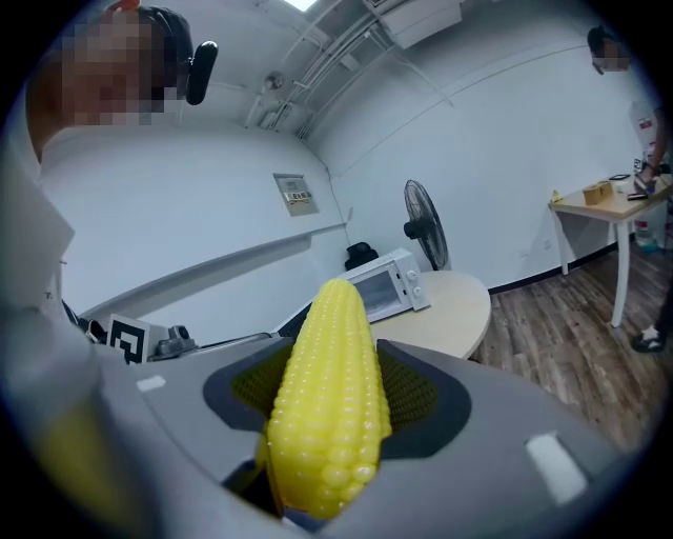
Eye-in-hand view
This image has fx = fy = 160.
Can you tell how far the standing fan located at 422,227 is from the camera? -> 120.4 cm
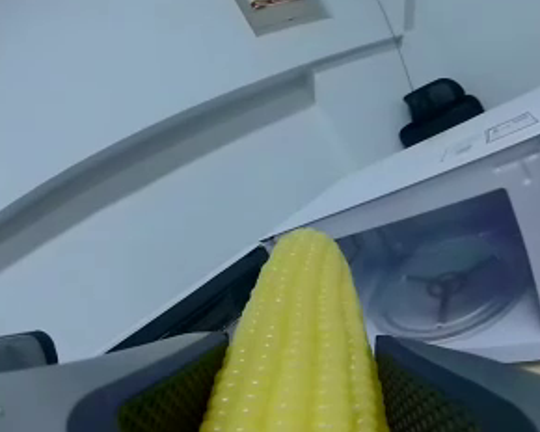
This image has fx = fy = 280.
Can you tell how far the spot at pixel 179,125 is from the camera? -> 113.7 cm
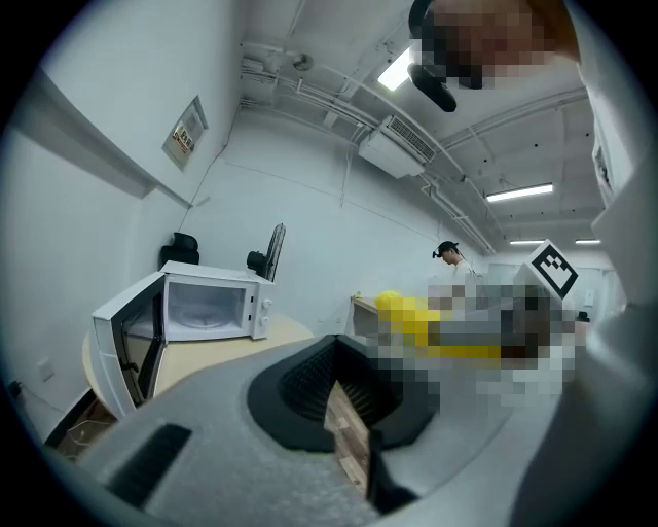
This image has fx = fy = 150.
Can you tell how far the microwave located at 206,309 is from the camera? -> 61.4 cm
